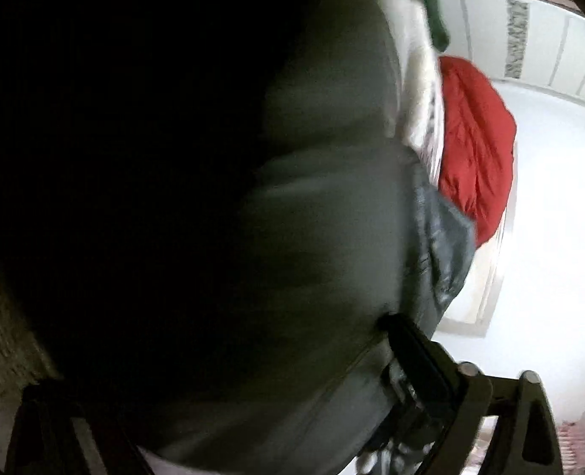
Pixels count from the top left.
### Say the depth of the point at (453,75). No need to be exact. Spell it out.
thirty-seven inches

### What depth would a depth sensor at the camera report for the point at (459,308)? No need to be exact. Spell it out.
sixty-four inches

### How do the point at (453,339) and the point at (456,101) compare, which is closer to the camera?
the point at (456,101)

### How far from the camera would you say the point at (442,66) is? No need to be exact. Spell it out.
thirty-eight inches

